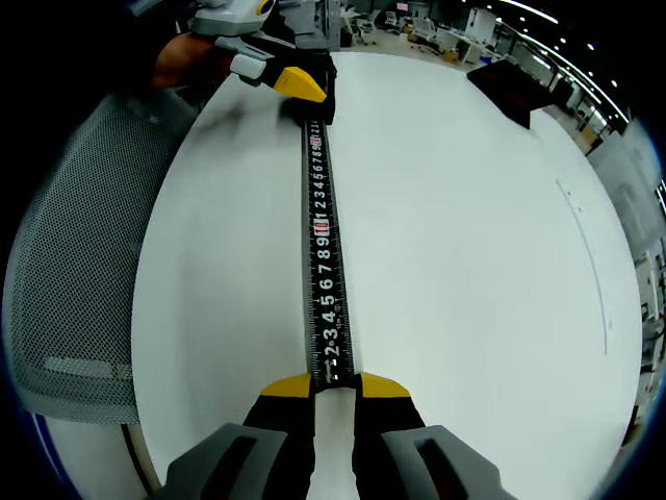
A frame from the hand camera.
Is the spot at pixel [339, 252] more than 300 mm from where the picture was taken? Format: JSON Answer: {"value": false}
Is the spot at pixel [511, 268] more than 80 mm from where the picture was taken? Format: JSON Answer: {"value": true}
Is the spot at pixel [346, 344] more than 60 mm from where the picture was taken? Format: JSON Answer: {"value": true}
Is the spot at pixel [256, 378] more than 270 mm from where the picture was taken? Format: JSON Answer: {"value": false}
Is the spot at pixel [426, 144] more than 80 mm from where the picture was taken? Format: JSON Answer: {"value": true}
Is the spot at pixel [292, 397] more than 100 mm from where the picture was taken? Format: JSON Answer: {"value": false}
